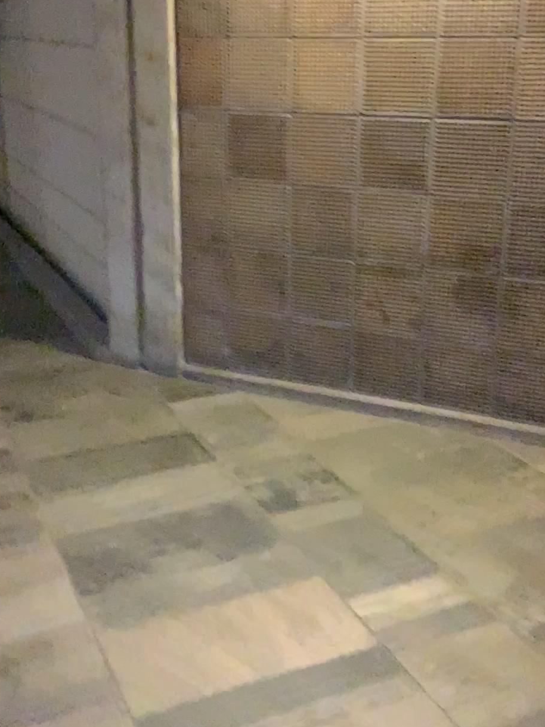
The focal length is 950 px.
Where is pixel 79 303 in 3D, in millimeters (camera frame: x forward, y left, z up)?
(4362, 890, 273)

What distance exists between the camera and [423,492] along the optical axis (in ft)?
9.64

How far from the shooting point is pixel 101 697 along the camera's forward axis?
207cm

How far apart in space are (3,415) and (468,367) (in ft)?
5.41

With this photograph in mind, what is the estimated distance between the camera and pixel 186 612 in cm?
237

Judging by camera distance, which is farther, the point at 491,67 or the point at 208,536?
the point at 491,67

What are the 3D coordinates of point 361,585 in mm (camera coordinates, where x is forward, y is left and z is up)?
(2485, -225, -562)

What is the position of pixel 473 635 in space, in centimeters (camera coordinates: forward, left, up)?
(230, -47, -63)

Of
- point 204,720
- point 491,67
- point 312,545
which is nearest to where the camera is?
point 204,720

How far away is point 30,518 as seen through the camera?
2.76 metres

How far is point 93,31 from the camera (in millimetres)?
4216

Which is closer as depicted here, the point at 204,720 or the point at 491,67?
the point at 204,720

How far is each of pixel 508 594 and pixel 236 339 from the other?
1.55m

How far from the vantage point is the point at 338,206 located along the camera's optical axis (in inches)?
130

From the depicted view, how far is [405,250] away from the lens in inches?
128

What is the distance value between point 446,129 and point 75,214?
2.24 metres

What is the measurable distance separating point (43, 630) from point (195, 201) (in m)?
1.76

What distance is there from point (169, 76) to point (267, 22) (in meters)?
0.43

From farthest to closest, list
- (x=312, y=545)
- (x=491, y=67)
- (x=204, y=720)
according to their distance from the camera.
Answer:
(x=491, y=67)
(x=312, y=545)
(x=204, y=720)

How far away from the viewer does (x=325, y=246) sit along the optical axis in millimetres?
3367

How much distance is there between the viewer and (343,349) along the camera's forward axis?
137 inches

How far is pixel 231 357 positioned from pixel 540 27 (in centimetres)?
164
